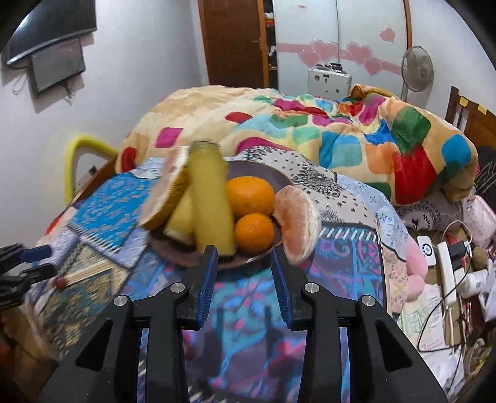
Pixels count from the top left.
(1) A rope from the camera is just long enough to reach the yellow pipe at pixel column 83, row 140. Would it reach the orange at pixel column 254, row 231 too?
1: yes
2: no
Solution: 1
(2) Would the orange at pixel column 254, row 231 need a longer hook than the yellow pipe at pixel column 83, row 140 to pull it in to the camera?
1: no
2: yes
Solution: 1
(3) Rotating the picture 90 degrees counterclockwise, which would sit farther left, the orange at pixel column 254, row 231 or the yellow pipe at pixel column 83, row 140?
1: the orange
2: the yellow pipe
Solution: 2
(4) Which side of the frame, left or right, is free of the yellow pipe at pixel column 83, row 140?
1: left
2: right
Solution: 2
(5) Going by the picture, should the yellow pipe at pixel column 83, row 140 be shifted left or right to make it more off-centre?
1: right
2: left
Solution: 2
